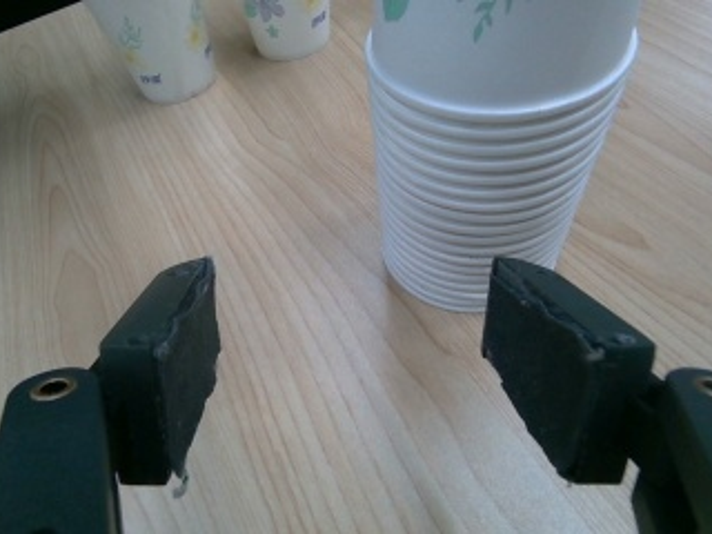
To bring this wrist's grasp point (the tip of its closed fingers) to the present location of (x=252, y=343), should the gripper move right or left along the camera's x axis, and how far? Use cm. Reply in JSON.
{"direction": "left", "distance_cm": 4.1}

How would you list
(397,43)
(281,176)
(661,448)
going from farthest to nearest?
(281,176)
(397,43)
(661,448)

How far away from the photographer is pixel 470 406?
17.3 centimetres

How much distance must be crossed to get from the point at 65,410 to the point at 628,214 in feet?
0.733

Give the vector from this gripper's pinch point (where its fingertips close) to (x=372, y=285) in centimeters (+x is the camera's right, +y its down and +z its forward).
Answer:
(0.8, 0.2, 9.4)

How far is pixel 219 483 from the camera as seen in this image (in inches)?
6.45

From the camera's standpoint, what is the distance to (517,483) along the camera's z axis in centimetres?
15.7

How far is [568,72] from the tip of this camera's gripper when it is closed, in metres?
0.072

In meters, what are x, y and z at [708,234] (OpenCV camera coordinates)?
(0.141, -0.013, 0.207)

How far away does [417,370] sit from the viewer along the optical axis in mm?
183

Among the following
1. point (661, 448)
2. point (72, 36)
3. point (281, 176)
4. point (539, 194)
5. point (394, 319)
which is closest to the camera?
point (661, 448)

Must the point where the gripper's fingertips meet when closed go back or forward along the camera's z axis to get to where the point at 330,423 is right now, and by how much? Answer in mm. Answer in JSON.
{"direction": "forward", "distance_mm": 61}

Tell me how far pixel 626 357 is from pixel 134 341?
0.068 meters

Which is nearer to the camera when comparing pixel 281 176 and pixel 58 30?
pixel 281 176

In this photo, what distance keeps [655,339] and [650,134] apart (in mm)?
114

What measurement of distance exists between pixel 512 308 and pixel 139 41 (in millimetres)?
276

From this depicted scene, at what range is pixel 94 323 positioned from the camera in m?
0.209

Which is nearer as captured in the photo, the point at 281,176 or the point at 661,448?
the point at 661,448

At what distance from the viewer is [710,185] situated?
222mm

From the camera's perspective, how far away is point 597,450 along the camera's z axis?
7.3cm

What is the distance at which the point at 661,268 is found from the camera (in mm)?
200

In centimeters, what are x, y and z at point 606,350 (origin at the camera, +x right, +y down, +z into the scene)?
(3.4, 1.1, 6.9)

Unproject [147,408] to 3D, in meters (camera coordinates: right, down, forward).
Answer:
(-0.030, 0.020, 0.066)

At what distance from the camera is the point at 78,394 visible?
6.3cm

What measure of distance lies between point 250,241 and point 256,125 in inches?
3.55

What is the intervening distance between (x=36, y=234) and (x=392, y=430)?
0.705ft

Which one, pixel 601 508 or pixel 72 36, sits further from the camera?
pixel 72 36
